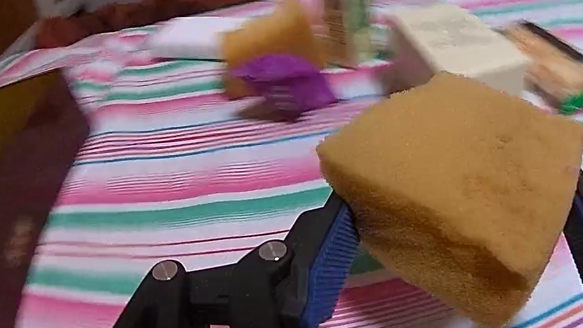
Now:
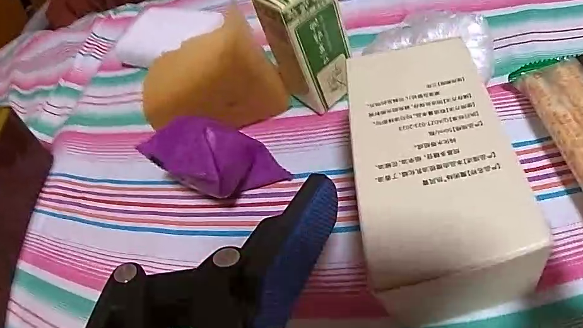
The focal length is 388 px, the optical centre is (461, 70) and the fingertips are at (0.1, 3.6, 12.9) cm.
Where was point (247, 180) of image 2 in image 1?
[312, 99]
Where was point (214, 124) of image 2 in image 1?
[295, 57]
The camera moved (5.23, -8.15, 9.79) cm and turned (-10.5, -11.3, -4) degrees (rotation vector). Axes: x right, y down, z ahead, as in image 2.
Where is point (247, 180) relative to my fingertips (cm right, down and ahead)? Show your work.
Same point in image 1: (312, 99)
Lens distortion: too large to triangulate
Depth ≈ 15.5 cm
Right of the camera ≈ -9.9 cm
Down from the camera ≈ 5.1 cm
From the fingertips = (right, down, depth) - fingertips = (-9.9, 5.1, 15.5) - (0.1, 3.6, 12.9) = (-10.0, 1.5, 2.6) cm
Would the fingertips close on that exact spot? no
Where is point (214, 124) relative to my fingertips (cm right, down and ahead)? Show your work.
Same point in image 1: (295, 57)
Lens distortion: too large to triangulate
Depth ≈ 14.5 cm
Right of the camera ≈ -10.9 cm
Down from the camera ≈ 2.4 cm
From the fingertips = (right, down, depth) - fingertips = (-10.9, 2.4, 14.5) - (0.1, 3.6, 12.9) = (-11.0, -1.2, 1.6) cm
Would the fingertips close on that exact spot? no
